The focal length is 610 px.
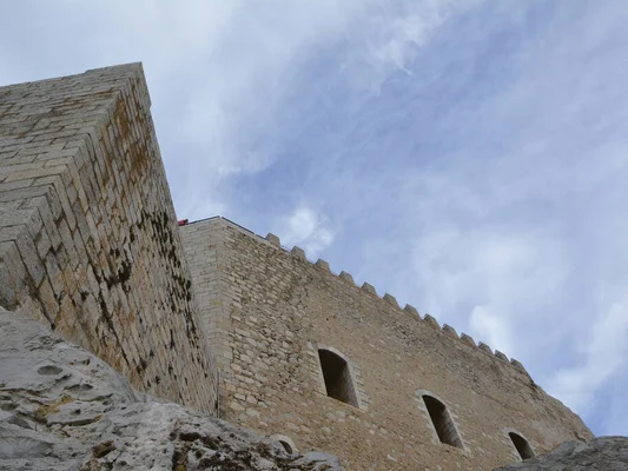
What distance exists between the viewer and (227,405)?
25.7ft

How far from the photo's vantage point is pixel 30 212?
2997 millimetres

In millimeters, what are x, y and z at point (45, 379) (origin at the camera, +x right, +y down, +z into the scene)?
(-812, 436, 1845)

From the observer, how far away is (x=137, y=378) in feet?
13.9

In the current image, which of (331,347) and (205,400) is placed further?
(331,347)

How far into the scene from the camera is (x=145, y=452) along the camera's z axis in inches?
55.9

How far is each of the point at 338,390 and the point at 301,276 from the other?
8.24ft

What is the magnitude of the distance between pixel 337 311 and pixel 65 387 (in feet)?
33.3

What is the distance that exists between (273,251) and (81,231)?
28.2ft

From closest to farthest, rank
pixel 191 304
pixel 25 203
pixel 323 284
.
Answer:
pixel 25 203 → pixel 191 304 → pixel 323 284

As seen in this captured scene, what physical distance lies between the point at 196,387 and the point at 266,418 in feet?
7.46

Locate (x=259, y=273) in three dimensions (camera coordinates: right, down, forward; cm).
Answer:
(-97, 69, 1097)

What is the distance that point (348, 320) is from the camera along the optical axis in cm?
1187

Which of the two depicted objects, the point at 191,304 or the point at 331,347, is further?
the point at 331,347

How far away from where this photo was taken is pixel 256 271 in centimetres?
1093

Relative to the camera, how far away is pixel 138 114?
15.5ft

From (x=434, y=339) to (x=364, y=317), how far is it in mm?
2600

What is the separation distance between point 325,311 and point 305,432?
3413 millimetres

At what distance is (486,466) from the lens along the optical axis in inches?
439

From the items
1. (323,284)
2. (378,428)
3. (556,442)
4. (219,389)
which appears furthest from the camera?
(556,442)

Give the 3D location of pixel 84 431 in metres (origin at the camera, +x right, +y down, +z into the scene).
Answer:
(-0.60, 0.51, 1.60)

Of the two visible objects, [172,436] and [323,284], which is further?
[323,284]

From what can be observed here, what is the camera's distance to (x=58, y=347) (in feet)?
6.72
